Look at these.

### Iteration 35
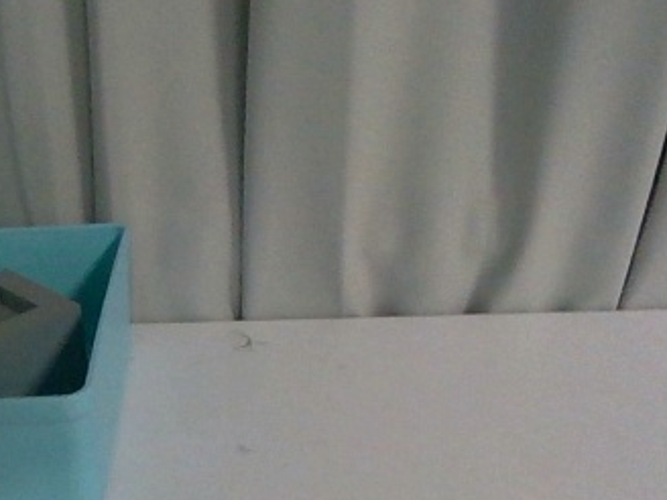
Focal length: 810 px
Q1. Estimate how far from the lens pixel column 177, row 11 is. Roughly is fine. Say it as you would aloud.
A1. fifty-seven centimetres


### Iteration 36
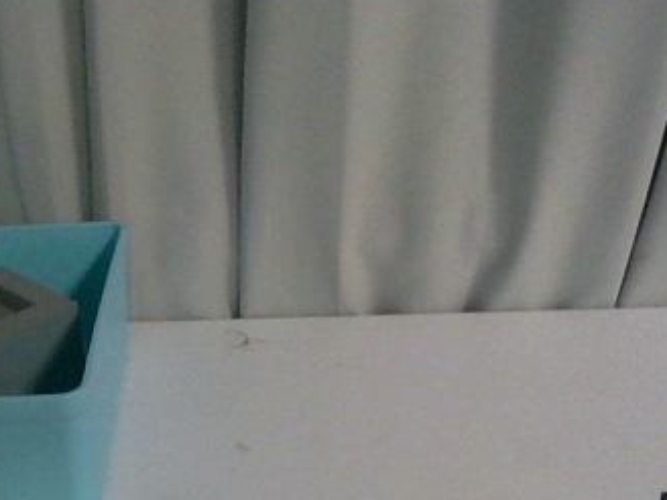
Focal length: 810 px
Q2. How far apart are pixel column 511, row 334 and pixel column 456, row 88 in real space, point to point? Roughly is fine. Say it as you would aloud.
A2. twenty centimetres

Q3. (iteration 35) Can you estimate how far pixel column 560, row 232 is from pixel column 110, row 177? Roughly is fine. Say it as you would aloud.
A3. thirty-six centimetres

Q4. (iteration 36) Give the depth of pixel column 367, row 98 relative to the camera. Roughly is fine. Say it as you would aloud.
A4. sixty centimetres

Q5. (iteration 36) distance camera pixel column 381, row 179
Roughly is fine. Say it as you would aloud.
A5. sixty-five centimetres

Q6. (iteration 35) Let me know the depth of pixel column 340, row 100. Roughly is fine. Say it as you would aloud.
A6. fifty-nine centimetres

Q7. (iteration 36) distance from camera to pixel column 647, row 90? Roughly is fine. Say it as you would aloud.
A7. sixty-two centimetres

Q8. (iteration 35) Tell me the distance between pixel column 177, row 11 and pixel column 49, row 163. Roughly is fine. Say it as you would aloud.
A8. fifteen centimetres

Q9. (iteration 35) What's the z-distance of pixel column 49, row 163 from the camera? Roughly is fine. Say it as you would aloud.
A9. sixty centimetres

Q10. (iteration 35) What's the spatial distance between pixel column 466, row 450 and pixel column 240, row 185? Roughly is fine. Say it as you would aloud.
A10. twenty-six centimetres

